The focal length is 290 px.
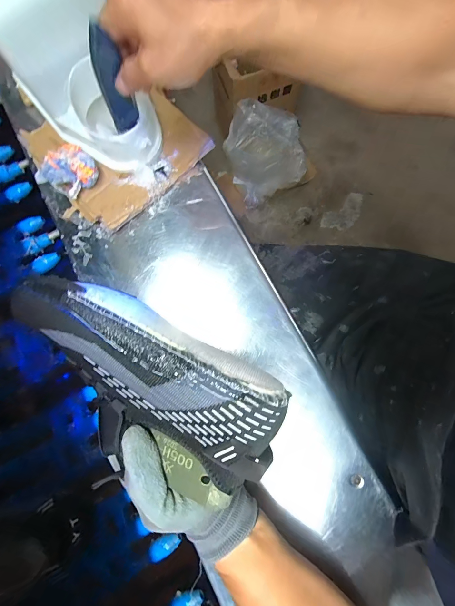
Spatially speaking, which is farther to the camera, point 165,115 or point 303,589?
point 165,115

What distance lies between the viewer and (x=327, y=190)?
1196 mm

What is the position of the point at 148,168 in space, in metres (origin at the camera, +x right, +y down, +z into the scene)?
(-0.109, -0.187, 0.397)

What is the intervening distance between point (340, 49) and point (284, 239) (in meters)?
0.91

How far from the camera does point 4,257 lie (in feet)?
1.43

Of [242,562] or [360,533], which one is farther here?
[360,533]

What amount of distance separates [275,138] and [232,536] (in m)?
0.96

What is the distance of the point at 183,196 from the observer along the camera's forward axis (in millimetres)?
409

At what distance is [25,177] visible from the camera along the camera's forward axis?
18.59 inches

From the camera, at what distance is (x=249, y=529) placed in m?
0.26

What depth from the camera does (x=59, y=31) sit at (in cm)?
31.8

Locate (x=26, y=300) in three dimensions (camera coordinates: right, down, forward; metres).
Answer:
(-0.157, -0.002, 0.224)

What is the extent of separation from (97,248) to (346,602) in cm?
47.9

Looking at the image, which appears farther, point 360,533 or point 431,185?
point 431,185

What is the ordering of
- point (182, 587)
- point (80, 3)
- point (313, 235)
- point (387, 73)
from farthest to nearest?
point (313, 235)
point (182, 587)
point (80, 3)
point (387, 73)

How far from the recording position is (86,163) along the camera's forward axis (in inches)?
14.91

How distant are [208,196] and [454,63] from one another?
0.28 meters

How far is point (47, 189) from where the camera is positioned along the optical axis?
42.2cm

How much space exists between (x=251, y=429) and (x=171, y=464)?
7.9 cm

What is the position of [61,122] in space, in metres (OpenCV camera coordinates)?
(-0.219, -0.238, 0.377)

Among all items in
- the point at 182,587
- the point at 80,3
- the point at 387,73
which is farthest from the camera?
the point at 182,587

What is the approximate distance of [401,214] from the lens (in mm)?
1192

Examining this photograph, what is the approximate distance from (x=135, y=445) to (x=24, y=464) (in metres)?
0.27
